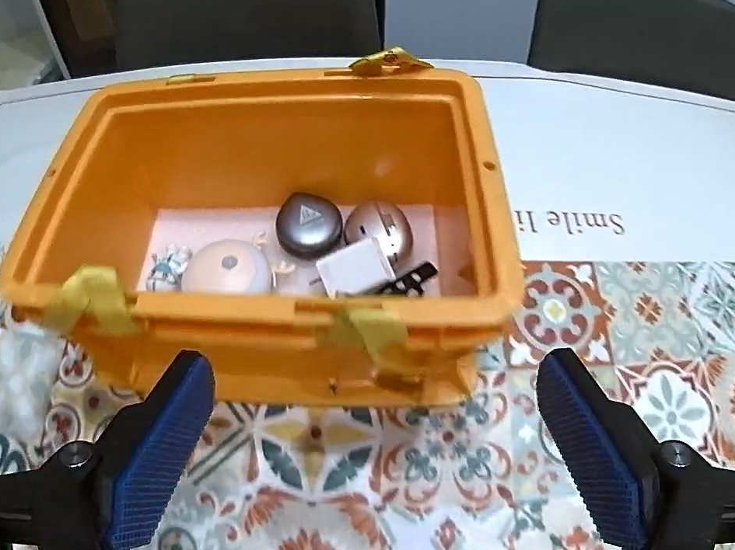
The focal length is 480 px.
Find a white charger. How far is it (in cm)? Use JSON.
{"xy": [357, 273], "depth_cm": 34.3}
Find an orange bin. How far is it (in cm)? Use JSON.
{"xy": [289, 339], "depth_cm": 23.4}
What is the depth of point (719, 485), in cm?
6.1
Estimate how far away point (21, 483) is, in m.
0.062
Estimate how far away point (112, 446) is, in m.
0.077
